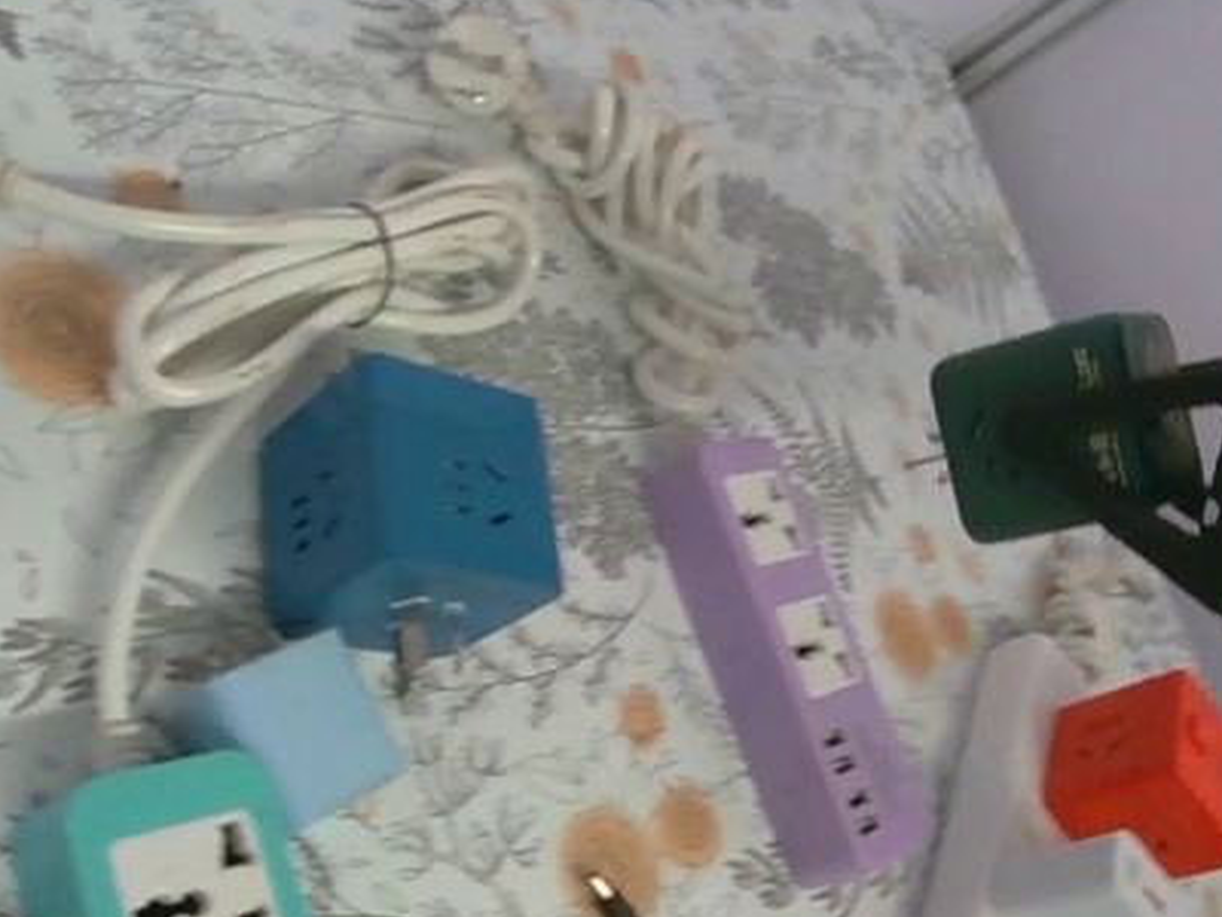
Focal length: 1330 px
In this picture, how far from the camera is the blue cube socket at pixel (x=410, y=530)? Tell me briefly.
Somewhere near 32.3 cm.
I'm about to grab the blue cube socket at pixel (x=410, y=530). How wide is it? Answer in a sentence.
I'd put it at 7.7 cm.
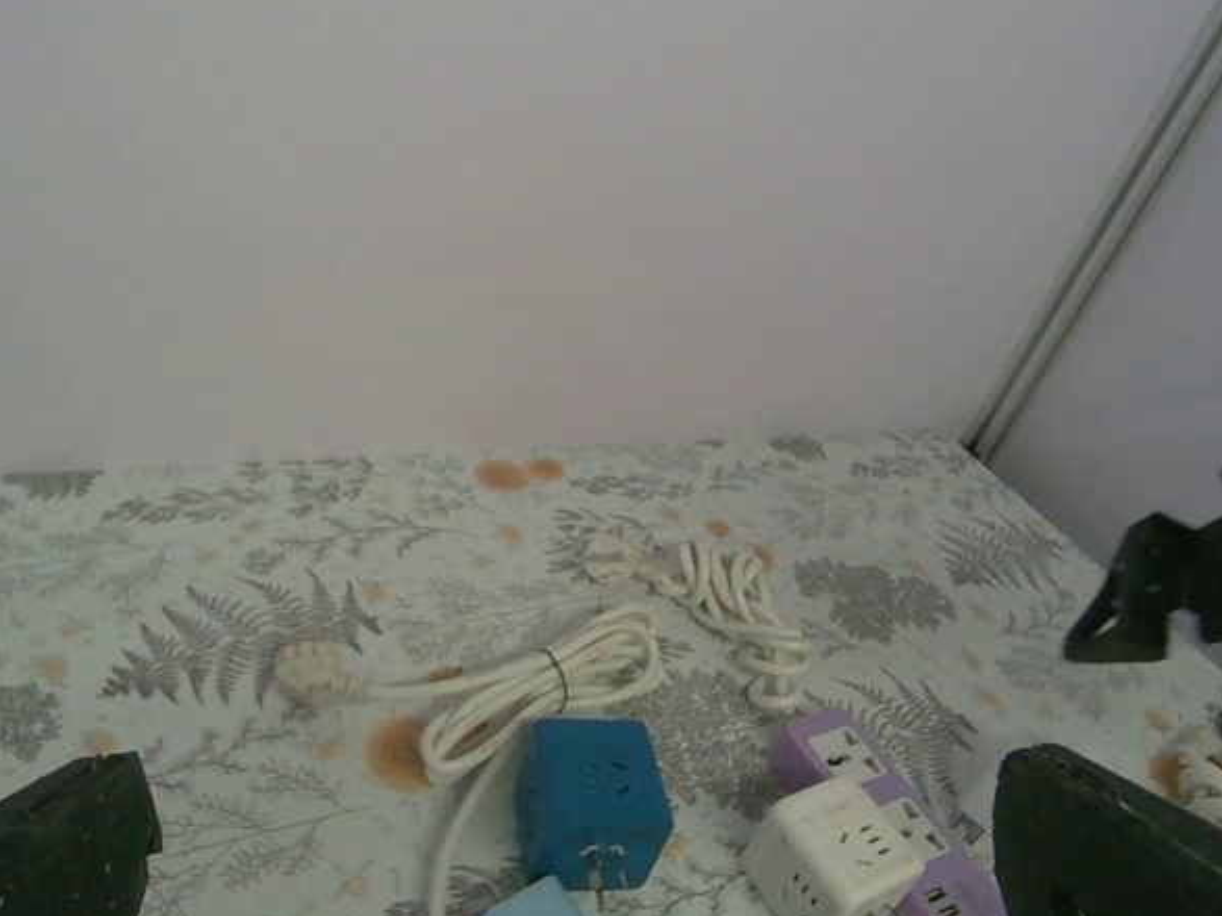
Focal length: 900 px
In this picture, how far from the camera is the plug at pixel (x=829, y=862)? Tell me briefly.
Somewhere near 41.4 cm.
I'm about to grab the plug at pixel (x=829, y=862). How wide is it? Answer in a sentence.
I'd put it at 7.2 cm.
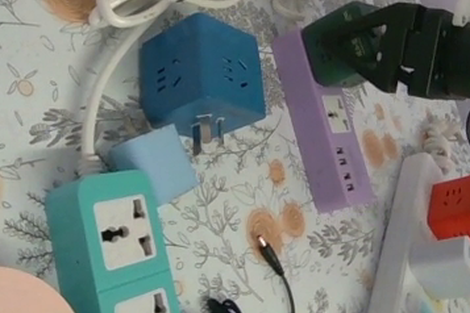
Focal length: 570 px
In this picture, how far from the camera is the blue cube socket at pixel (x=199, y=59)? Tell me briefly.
Somewhere near 34.3 cm.
